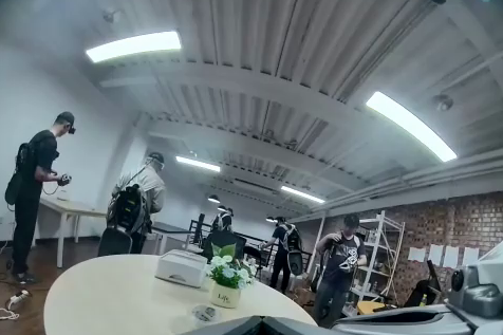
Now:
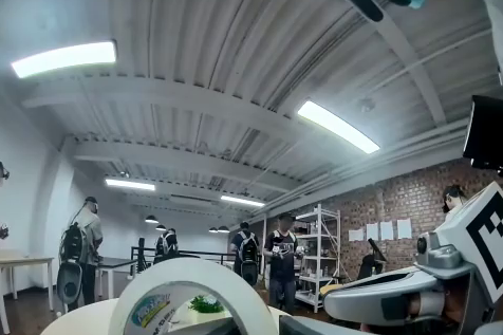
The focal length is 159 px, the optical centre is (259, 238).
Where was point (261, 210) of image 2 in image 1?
[321, 207]
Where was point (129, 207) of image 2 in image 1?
[196, 185]
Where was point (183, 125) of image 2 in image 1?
[251, 112]
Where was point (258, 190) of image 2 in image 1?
[321, 186]
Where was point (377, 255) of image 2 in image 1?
[434, 282]
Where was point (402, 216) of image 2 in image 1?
[471, 243]
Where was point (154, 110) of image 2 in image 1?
[224, 96]
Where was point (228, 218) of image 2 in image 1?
[287, 210]
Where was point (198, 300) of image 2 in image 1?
[217, 271]
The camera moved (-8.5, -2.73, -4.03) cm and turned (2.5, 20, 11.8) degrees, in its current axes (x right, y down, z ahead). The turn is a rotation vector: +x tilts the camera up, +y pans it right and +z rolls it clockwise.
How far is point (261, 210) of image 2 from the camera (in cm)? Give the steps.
Match in image 1: (321, 207)
Lens distortion: small
Without the rotation = (321, 207) rotated by (-2.5, -20, -11.8) degrees = (256, 210)
Shift in x = 256 - 261 = -5 px, too small to triangulate
Estimated depth ≈ 523.2 cm
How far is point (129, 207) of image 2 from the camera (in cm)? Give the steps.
Match in image 1: (196, 185)
Lens distortion: too large to triangulate
Estimated depth ≈ 441.6 cm
